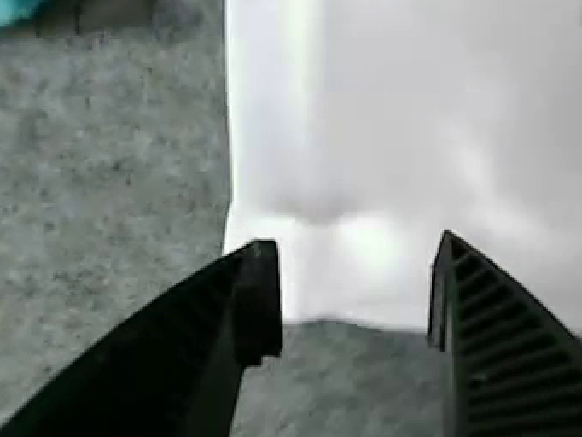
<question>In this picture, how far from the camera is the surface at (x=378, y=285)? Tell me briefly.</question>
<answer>Roughly 166 millimetres.</answer>
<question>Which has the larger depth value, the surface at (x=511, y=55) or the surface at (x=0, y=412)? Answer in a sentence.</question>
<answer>I think the surface at (x=0, y=412).</answer>
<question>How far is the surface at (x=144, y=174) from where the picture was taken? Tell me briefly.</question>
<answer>Close to 159 millimetres.</answer>
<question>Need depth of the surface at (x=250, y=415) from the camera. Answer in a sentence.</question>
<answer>I'd say 195 millimetres.</answer>
